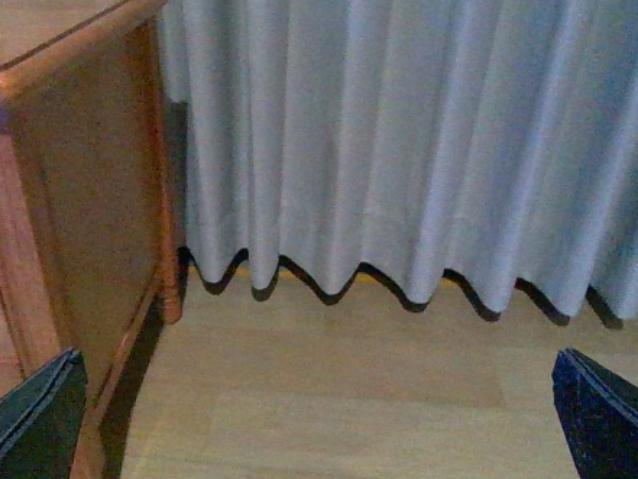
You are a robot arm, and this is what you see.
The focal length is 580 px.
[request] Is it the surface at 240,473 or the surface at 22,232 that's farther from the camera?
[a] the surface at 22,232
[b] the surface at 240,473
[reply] [b]
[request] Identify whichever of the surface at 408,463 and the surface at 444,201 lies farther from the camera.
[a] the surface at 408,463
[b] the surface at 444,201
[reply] [b]
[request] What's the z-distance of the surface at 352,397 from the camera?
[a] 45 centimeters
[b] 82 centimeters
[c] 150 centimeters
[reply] [b]
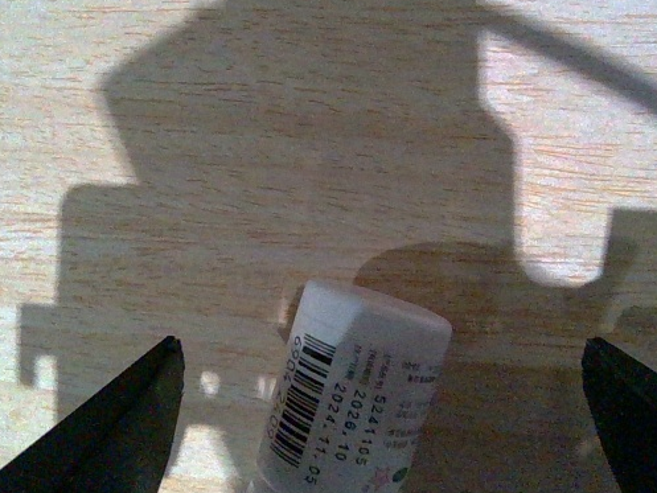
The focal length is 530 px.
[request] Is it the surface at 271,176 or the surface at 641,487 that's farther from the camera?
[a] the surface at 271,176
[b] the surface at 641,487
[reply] [a]
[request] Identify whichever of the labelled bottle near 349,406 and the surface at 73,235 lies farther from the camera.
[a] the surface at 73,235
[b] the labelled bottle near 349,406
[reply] [a]
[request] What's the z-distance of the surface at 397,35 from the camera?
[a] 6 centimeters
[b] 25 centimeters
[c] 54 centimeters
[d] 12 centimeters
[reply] [d]
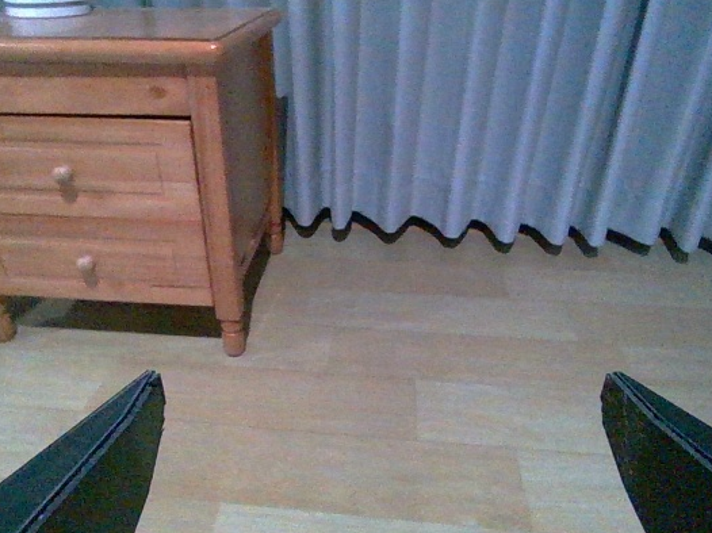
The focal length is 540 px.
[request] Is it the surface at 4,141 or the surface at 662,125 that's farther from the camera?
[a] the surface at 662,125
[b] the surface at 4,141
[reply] [a]
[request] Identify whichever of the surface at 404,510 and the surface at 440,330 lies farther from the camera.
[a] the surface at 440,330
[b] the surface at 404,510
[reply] [a]
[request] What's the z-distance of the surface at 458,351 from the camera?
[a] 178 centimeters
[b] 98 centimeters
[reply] [b]
